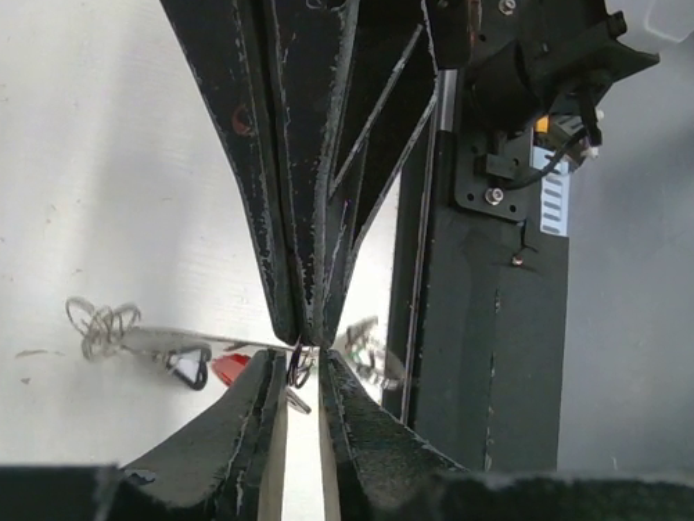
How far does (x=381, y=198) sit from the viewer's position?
6.39 inches

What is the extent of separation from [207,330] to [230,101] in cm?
28.1

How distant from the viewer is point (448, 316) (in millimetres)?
462

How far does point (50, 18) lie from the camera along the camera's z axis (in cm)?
38.5

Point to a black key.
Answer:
[191,369]

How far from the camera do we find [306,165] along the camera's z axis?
12.6 cm

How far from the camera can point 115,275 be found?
372mm

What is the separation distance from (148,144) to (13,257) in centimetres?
11.1

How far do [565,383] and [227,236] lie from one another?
0.30 meters

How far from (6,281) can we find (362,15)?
0.977 feet

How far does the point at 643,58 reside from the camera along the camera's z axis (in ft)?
1.31

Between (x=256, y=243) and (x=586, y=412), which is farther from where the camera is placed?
(x=586, y=412)

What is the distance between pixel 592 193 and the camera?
0.54 metres

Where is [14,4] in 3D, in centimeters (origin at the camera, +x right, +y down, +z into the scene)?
(-21.3, -16.4, 37.8)

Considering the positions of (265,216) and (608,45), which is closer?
(265,216)

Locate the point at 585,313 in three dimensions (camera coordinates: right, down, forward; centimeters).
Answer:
(19.9, 4.5, 51.6)

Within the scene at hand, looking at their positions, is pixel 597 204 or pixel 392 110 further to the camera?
pixel 597 204

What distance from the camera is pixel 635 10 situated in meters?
0.38

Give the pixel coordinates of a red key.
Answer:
(232, 365)
